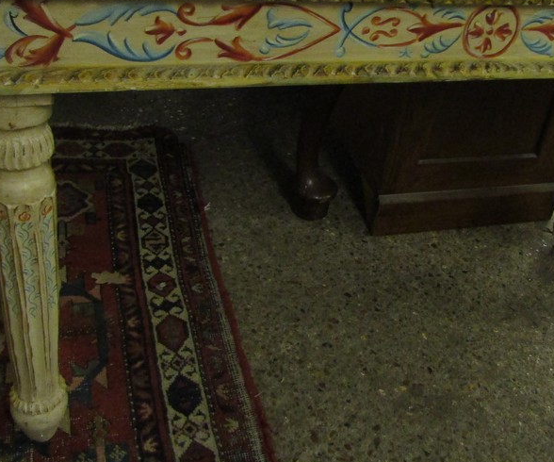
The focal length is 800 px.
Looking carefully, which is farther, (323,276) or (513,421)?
(323,276)

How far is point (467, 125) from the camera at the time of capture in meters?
1.63

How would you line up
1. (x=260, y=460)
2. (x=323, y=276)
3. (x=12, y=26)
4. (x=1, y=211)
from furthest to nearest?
(x=323, y=276)
(x=260, y=460)
(x=1, y=211)
(x=12, y=26)

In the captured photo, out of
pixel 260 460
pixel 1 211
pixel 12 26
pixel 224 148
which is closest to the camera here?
pixel 12 26

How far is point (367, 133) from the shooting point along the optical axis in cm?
178

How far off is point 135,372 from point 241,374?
0.58ft

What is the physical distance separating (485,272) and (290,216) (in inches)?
17.5

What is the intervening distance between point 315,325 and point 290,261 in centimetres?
19

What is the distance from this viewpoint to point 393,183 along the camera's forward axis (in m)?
1.69

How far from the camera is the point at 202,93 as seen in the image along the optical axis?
86.6 inches

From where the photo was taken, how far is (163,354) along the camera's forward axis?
4.64 ft

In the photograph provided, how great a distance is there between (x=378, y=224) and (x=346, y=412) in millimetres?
502

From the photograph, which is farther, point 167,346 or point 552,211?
point 552,211

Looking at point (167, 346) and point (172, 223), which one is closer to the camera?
point (167, 346)

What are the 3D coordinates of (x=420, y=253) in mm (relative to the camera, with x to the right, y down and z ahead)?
(313, 48, 1724)

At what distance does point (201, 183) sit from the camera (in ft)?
6.09

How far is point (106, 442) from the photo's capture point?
128cm

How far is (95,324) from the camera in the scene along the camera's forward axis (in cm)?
147

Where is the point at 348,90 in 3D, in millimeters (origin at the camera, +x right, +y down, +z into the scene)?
(168, -333, 1858)

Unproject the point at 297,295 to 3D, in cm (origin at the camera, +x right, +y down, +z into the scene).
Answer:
(4, 13, 159)

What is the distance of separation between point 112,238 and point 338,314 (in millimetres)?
482

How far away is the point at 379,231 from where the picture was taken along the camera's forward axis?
1.75m

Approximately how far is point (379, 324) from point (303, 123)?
1.50 feet
